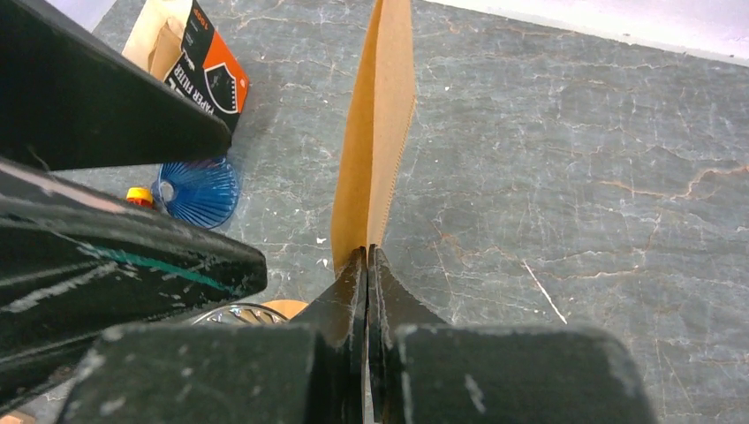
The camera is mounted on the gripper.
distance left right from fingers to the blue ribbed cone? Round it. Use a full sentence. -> The sideways correction needed to align the end effector with the blue ribbed cone is 20 cm left.
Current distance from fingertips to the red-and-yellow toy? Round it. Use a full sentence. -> The distance from the fingertips to the red-and-yellow toy is 40 cm.
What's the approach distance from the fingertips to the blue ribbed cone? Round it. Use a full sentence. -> Along where the gripper points, the separation between its tips and the blue ribbed cone is 23 cm.
